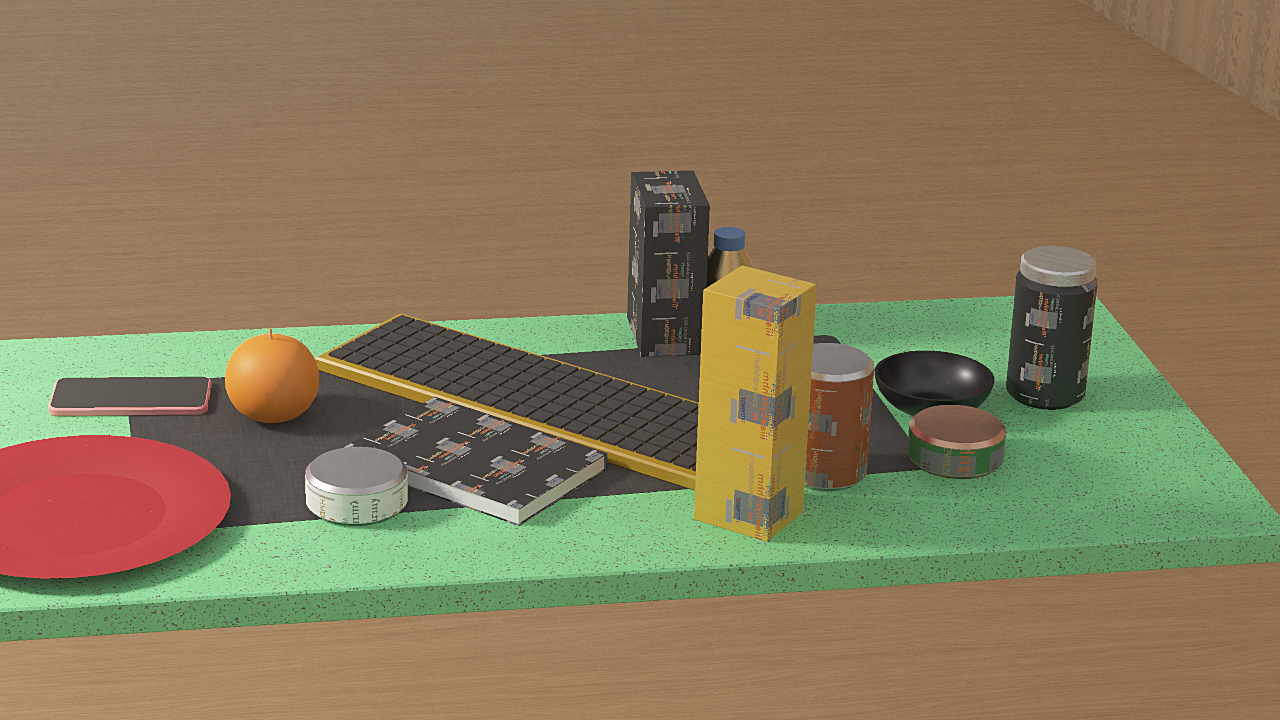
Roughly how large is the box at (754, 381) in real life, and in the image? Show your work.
Physical size ≈ 22.1 cm
Edge pixels: (745, 534), (761, 270)
Size in pixels = √((761 - 745)² + (534 - 270)²) = 264 px
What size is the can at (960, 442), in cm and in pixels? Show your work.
Physical size ≈ 8.3 cm
Edge pixels: (908, 442), (1004, 442)
Size in pixels = 1004 - 908 = 96 px
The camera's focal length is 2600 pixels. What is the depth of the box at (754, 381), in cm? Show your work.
Distance = focal length · physical size / size in pixels = 2600 · 22.1 / 264 = 217.7 cm
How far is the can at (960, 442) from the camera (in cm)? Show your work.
Distance = focal length · physical size / size in pixels = 2600 · 8.3 / 96 = 224.8 cm
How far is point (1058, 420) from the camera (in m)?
2.375
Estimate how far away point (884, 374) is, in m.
2.401
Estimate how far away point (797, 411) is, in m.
2.137
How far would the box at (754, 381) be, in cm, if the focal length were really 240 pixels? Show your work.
Distance = focal length · physical size / size in pixels = 240 · 22.1 / 264 = 20.1 cm
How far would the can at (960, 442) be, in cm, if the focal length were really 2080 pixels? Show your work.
Distance = focal length · physical size / size in pixels = 2080 · 8.3 / 96 = 179.8 cm
